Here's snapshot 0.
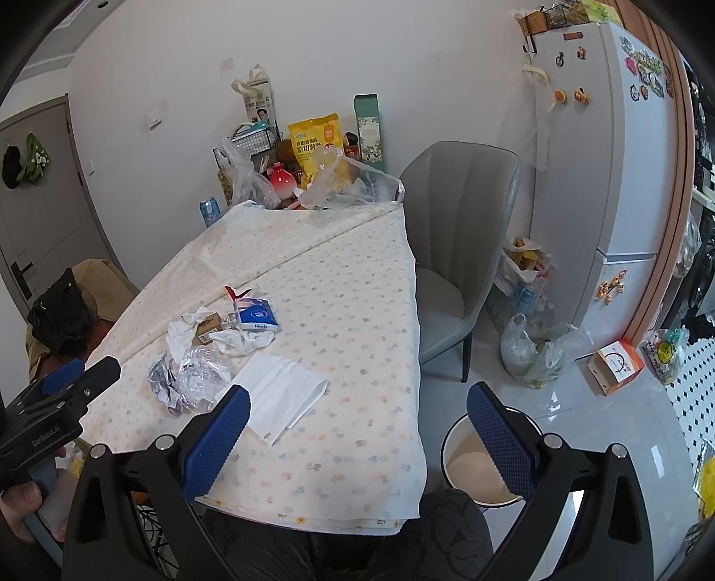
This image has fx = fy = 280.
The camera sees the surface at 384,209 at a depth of 0.66 m.
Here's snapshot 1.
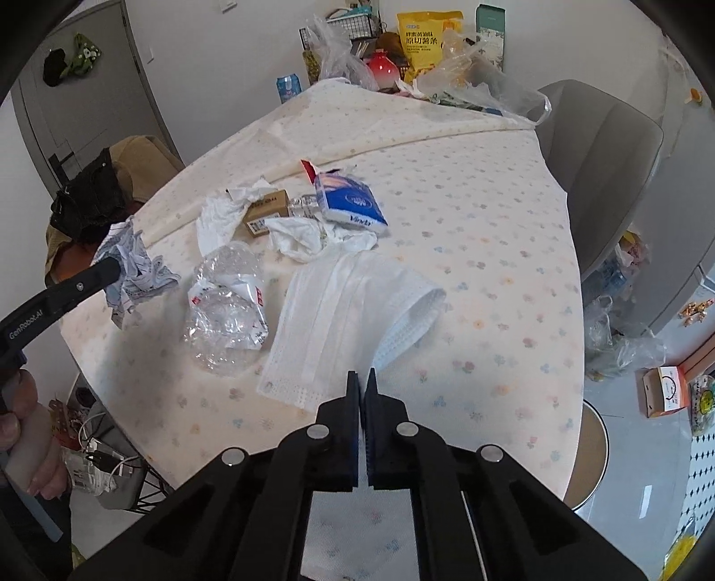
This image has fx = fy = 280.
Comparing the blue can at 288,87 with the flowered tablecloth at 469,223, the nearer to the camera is the flowered tablecloth.
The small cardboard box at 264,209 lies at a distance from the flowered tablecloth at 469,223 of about 0.19 m.
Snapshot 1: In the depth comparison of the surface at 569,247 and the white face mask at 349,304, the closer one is the white face mask at 349,304.
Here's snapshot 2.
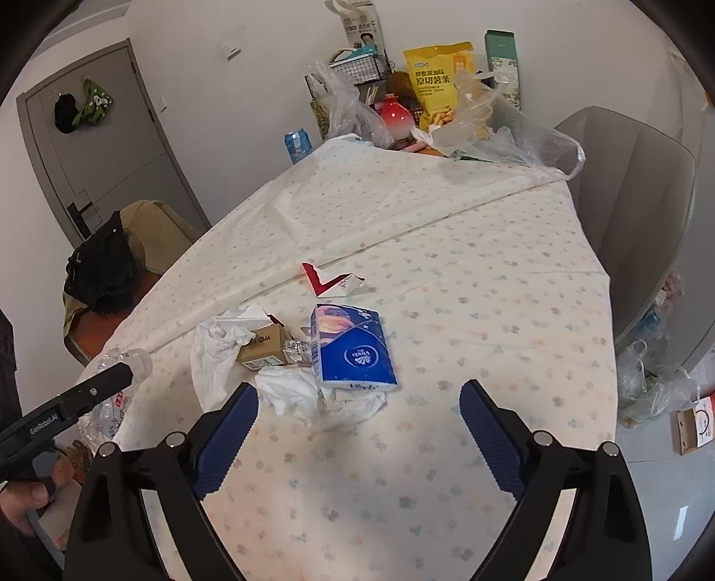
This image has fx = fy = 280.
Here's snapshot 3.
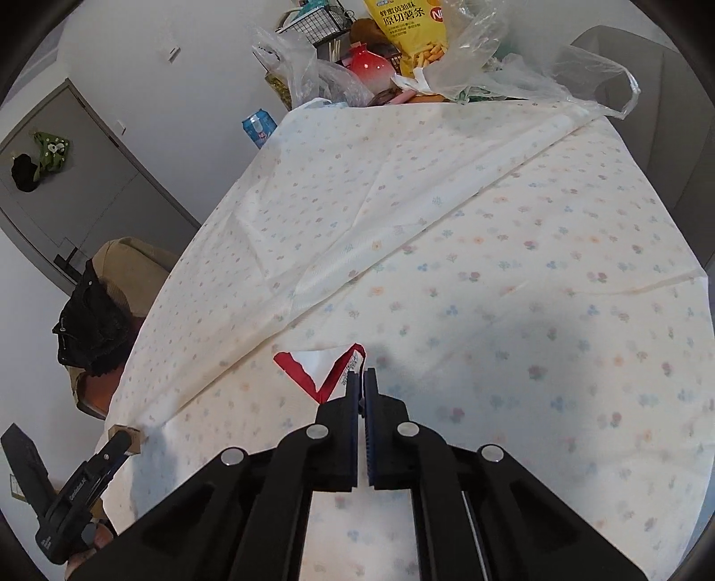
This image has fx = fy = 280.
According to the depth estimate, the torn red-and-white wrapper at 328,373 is 0.14 m from the camera.
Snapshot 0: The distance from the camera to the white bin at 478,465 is 0.62 m.
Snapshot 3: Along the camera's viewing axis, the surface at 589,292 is 0.12 m out.
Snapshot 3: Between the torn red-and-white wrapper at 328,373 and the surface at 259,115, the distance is 0.57 m.
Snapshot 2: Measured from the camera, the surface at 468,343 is 0.21 m away.
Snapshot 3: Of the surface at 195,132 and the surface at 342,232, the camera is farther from the surface at 195,132.
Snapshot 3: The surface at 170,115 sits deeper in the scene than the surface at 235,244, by 0.49 m.
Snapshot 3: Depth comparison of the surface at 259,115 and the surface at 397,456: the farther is the surface at 259,115.
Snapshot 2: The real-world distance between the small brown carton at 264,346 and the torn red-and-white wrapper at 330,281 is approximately 0.11 m.
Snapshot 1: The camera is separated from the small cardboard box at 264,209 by 0.23 m.
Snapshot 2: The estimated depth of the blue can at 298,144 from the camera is 0.62 m.
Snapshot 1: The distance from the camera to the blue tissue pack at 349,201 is 0.21 m.
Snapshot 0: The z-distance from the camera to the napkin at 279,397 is 0.28 m.
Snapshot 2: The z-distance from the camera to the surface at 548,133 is 0.31 m.
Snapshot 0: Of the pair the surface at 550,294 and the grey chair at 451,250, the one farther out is the surface at 550,294.
